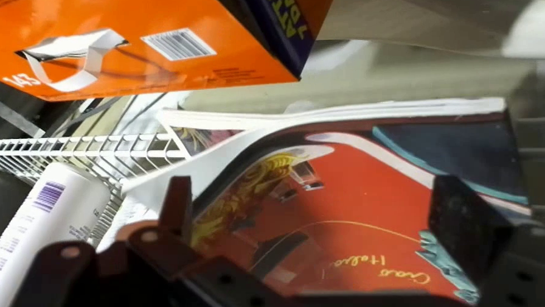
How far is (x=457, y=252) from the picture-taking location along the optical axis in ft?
0.492

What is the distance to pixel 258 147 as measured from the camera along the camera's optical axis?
8.52 inches

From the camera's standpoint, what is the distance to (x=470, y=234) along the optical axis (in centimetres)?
14.1

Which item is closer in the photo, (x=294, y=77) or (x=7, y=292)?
(x=294, y=77)

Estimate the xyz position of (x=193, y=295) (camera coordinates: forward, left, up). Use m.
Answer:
(0.089, 0.016, -0.028)

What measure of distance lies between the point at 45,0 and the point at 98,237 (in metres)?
0.305

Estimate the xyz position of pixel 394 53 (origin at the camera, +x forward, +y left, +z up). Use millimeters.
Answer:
(777, -205, 171)

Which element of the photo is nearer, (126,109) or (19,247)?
(19,247)

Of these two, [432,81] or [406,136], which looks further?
[432,81]

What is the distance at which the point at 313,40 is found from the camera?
28.8cm

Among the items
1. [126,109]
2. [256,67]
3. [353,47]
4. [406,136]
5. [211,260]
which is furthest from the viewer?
[126,109]

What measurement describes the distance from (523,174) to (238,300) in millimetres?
151

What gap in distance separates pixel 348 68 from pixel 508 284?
75.3cm

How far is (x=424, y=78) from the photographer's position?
74.0 centimetres

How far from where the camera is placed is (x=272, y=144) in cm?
21.5

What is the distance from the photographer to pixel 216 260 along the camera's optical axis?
3.87 inches

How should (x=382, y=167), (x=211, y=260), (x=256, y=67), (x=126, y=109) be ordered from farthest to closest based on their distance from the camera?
(x=126, y=109)
(x=256, y=67)
(x=382, y=167)
(x=211, y=260)

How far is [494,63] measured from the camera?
2.249 ft

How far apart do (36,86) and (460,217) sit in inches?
13.88

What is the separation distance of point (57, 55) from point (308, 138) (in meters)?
0.199

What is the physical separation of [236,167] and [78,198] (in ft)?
0.979

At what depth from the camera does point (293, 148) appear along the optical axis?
0.216m

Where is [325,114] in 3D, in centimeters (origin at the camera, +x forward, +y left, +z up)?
(19.6, -2.3, 1.7)
